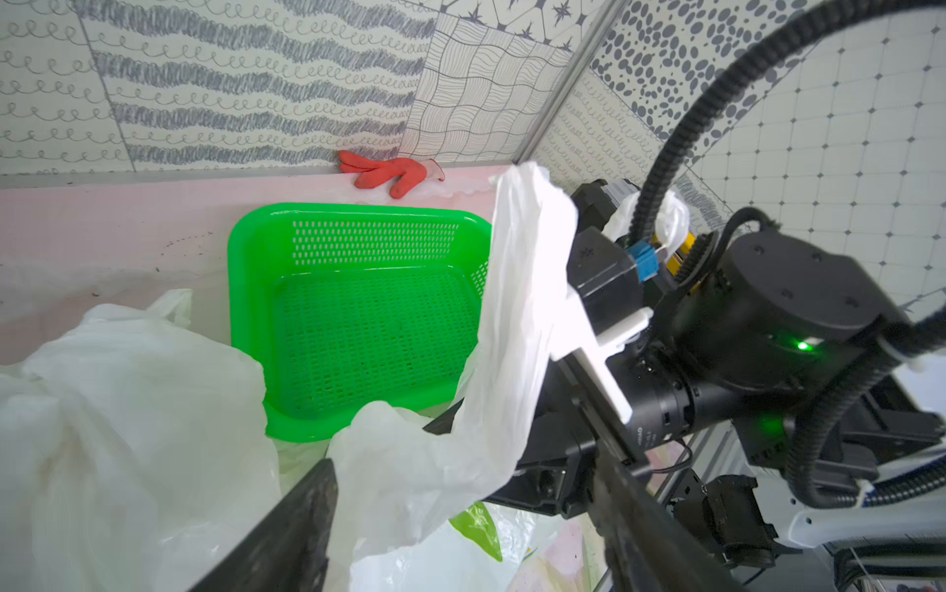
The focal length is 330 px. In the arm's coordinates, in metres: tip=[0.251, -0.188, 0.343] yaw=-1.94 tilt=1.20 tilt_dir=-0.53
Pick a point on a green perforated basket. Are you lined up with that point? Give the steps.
Green perforated basket: pixel (356, 284)
Where the gripper would land if lowered vertically: (335, 554)
Offset right in the image: about -0.044 m (as if seen from straight overhead; perspective puts the point's pixel right of the landing spot)
Offset up in the image: about 0.299 m
Image right, in the arm's axes = (cos(yaw), sin(yaw)) = (cos(-1.94), sin(-1.94)) = (-0.361, -0.933)
Image up, in the arm's axes = (-sin(yaw), cos(yaw)) = (0.933, -0.361)
Move = offset right * image right + offset up * image up = -0.044 * (-0.361, -0.933) + 0.299 * (0.933, -0.361) = (0.295, -0.067) m
Goal = tip + move = (0.251, -0.188) + (0.295, -0.067) = (0.546, -0.255) m
Distance to move = sqrt(0.295^2 + (-0.067)^2) = 0.303 m
Lined up (within 0.02 m)? 0.303 >= 0.02, so no
